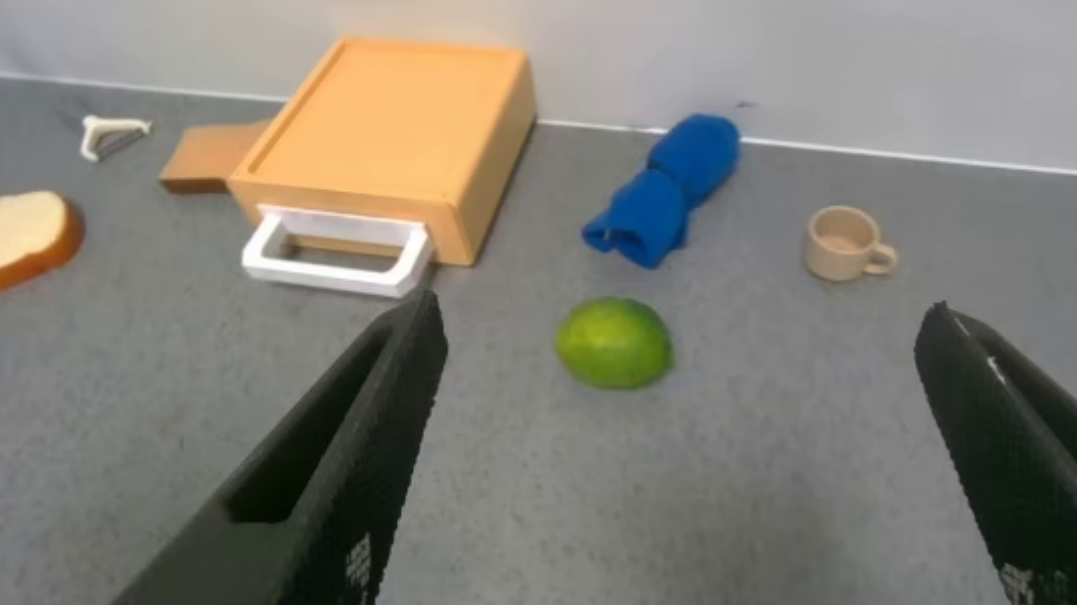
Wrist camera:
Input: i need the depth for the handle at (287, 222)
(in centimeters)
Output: 54.7 centimeters.
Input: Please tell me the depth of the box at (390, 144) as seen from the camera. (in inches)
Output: 21.7 inches.
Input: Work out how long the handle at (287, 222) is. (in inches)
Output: 6.0 inches.
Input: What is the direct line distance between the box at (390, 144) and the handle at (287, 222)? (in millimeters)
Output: 109 millimeters.
